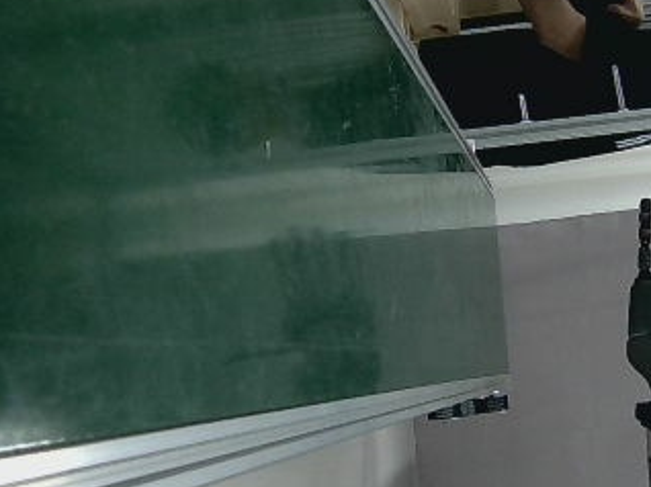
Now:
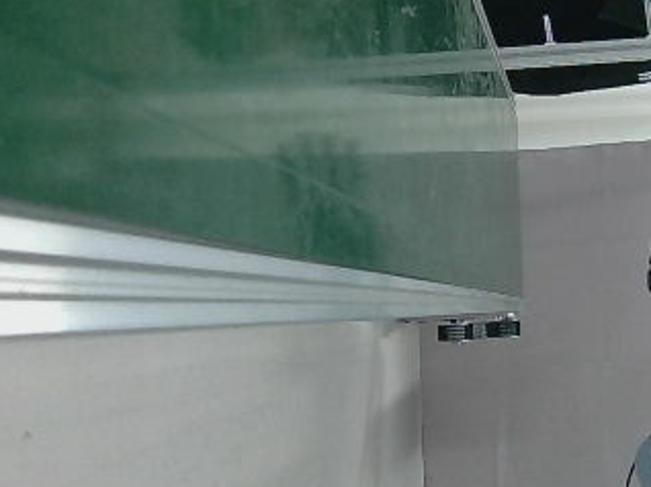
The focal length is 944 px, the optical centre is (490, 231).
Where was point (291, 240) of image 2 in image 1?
[246, 402]
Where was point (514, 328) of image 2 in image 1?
[502, 403]
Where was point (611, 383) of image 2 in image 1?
[602, 450]
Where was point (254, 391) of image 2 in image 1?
out of view
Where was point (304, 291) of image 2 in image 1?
[260, 442]
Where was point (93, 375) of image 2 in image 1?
hidden
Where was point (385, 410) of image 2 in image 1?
out of view
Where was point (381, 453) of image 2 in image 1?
out of view
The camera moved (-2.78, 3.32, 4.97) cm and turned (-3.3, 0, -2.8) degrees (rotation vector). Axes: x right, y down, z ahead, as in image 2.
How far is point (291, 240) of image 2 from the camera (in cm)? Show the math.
Match in image 1: (246, 402)
Lens distortion: small
Corrected for the turn = (246, 402) rotated by (3.3, 0, 2.8) degrees = (241, 334)
Parallax in y = 334 - 240 = 94 px
Pixels from centre = 334 - 231 = 103 px
Depth = (focal length · move down - pixels from centre · move ahead) / parallax = (944 · 3.32 - 103 · 4.97) / 94 = (3134.08 - 511.91) / 94 = 2622.17 / 94 = 27.9 cm
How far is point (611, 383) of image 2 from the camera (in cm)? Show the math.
Match in image 1: (602, 450)
Lens distortion: small
Corrected for the turn = (602, 450) rotated by (3.3, 0, 2.8) degrees = (591, 399)
Parallax in x = 591 - 611 = -20 px
Pixels from centre = 591 - 490 = 101 px
Depth = (focal length · move right - pixels from centre · move ahead) / parallax = (944 · (-2.78) - 101 · 4.97) / (-20) = (-2624.32 - 501.97) / (-20) = -3126.29 / (-20) = 156.3 cm
